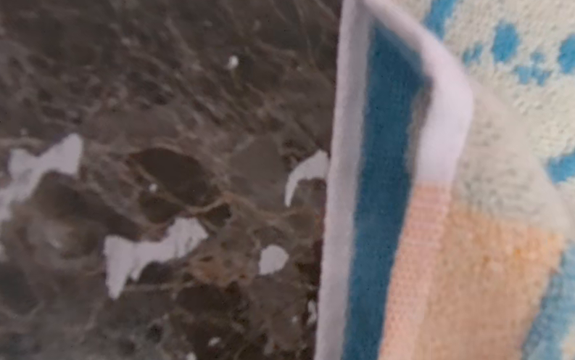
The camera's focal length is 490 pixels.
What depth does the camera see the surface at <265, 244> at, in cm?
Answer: 10.4cm
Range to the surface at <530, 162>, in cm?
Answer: 9.3cm
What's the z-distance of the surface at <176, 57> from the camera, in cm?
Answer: 9.8cm
